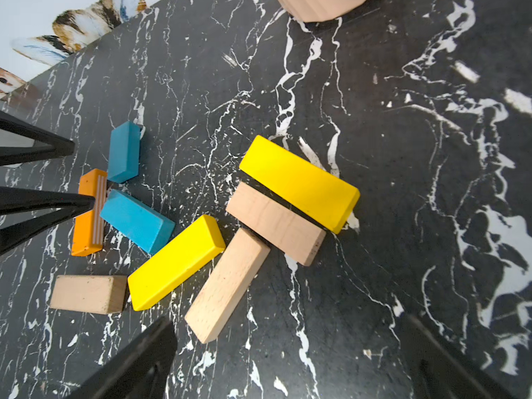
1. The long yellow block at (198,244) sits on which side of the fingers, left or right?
The long yellow block at (198,244)? left.
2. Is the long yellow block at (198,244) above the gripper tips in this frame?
Yes.
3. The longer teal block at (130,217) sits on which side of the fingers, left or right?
The longer teal block at (130,217)? left.
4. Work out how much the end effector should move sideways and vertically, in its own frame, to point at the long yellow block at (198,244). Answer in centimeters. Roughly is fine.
Move the gripper 7 centimeters left and 3 centimeters down.
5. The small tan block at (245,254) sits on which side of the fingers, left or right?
The small tan block at (245,254)? left.
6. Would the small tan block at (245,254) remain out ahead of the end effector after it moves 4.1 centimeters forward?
yes
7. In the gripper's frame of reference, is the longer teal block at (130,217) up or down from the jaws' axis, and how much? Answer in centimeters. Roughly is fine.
In gripper coordinates, the vertical correction needed to align with the longer teal block at (130,217) is 3 centimeters down.
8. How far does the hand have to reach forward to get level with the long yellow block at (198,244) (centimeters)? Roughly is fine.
Roughly 9 centimeters.
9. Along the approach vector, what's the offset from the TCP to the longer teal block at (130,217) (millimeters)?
I'd say 127 millimeters.
